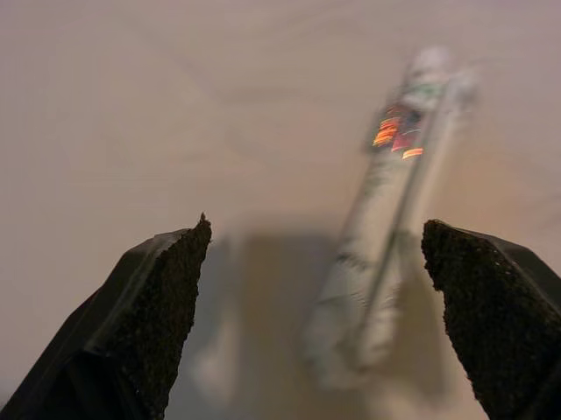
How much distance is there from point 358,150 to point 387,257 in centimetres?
4.8

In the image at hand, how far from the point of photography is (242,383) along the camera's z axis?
0.390 feet

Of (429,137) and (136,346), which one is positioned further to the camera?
(429,137)

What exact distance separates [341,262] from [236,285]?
0.131ft

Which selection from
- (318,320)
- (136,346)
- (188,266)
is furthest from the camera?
(318,320)

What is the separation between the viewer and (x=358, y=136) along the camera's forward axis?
15.0cm

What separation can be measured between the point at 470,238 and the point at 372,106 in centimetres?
8.8

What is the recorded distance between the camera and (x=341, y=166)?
14.6cm

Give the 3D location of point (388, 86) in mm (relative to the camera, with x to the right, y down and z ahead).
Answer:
(47, -54, 158)

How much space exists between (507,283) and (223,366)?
93 mm

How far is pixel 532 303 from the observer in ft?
0.205

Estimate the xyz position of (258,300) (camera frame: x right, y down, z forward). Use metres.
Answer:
(-0.009, 0.034, 0.129)

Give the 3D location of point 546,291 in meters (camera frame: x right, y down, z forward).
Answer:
(0.047, 0.015, 0.063)

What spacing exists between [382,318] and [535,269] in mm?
55

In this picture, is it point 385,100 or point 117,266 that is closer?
point 117,266

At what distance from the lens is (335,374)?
0.114 m

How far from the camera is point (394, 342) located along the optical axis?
4.49 inches

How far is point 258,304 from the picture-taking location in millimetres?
129

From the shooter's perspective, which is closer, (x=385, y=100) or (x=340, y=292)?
(x=340, y=292)

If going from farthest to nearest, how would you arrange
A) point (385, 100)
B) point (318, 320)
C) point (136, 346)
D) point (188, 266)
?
point (385, 100), point (318, 320), point (188, 266), point (136, 346)

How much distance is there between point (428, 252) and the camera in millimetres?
112

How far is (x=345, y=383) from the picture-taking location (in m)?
0.113

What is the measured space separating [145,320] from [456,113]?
0.453 feet
